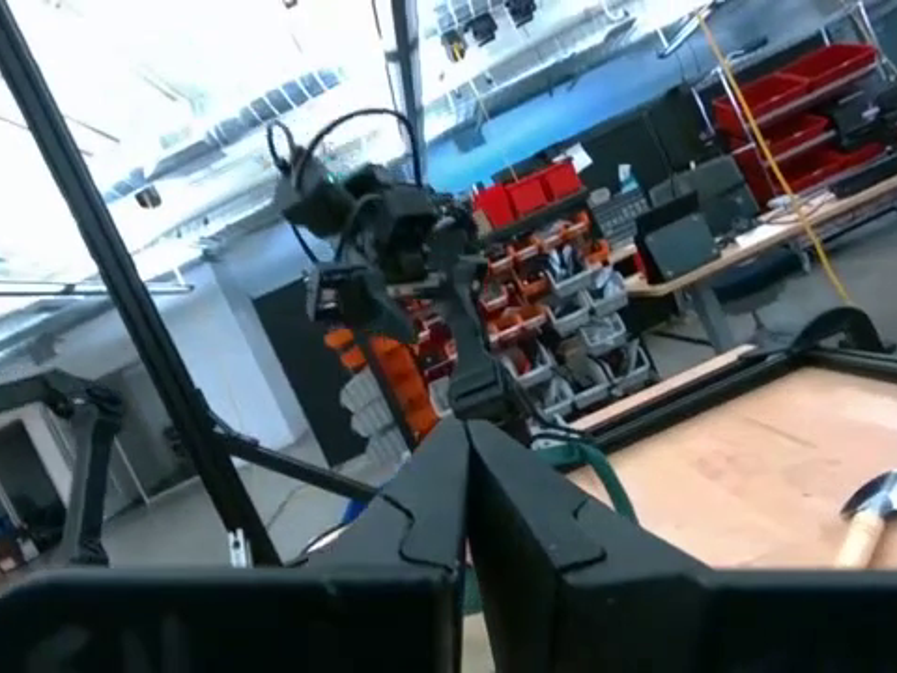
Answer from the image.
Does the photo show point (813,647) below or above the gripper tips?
below
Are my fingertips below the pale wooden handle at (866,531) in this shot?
no
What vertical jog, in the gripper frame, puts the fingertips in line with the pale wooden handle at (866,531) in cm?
down 19.8 cm
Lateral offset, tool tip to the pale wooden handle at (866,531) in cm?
right 29.3 cm
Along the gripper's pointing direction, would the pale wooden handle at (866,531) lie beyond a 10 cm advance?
yes
